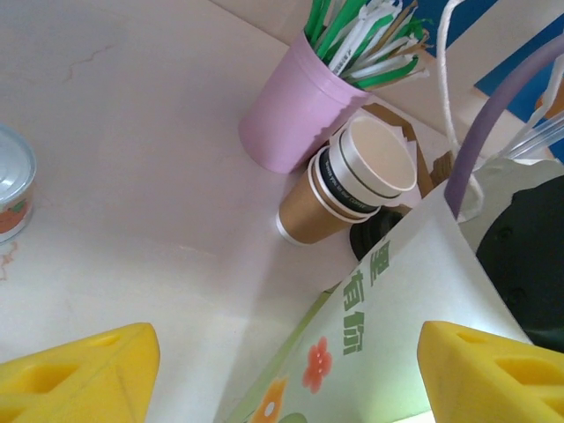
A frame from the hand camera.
Pixel (446, 411) and pixel (263, 285) differ in depth, and the closer of them is pixel (446, 411).
Looking through the camera, the cups near (352, 189) is about 32.1 cm away.
The depth of pixel (106, 223) is 31.1 cm.
From the viewpoint of this photo, pixel (484, 216) is 17.4 cm away.
Pixel (431, 375) sits 8.7 cm from the camera.
